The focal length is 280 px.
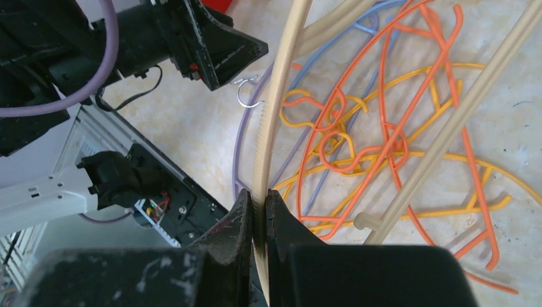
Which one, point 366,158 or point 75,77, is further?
point 366,158

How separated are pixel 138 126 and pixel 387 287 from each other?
0.639m

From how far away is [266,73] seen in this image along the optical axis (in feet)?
1.521

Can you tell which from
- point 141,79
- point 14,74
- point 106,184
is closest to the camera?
point 14,74

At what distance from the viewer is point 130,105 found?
1.979 feet

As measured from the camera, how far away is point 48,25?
207 mm

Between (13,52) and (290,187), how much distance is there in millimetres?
350

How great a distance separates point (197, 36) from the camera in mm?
246

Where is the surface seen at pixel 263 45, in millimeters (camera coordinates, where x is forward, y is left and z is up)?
(309, 9, 123)

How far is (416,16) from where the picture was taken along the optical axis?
376mm

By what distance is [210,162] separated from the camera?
51.2cm

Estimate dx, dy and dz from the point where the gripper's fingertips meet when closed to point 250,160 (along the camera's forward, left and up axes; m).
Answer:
(0.328, 0.031, 0.011)

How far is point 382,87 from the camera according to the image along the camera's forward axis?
0.387m

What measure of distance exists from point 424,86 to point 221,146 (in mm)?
333

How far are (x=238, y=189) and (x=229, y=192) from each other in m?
0.021

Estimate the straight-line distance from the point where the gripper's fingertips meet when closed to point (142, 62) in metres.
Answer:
0.195

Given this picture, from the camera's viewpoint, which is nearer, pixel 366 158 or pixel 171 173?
pixel 366 158

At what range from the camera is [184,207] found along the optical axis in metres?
0.521

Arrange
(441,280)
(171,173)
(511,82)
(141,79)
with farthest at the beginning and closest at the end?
1. (141,79)
2. (171,173)
3. (511,82)
4. (441,280)

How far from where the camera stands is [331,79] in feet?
1.386

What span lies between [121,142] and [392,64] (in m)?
0.559

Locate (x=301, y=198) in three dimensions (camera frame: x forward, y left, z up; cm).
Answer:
(43.9, -4.9, -6.8)

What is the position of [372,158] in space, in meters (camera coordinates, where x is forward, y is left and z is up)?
(0.387, -0.142, -0.005)

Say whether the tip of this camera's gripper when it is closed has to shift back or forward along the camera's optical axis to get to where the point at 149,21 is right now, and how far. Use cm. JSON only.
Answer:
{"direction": "forward", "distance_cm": 9.9}

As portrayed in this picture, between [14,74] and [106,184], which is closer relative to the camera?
[14,74]

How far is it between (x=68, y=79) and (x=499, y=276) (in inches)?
20.32

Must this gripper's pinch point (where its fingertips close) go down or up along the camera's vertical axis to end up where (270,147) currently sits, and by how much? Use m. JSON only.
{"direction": "up", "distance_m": 0.024}
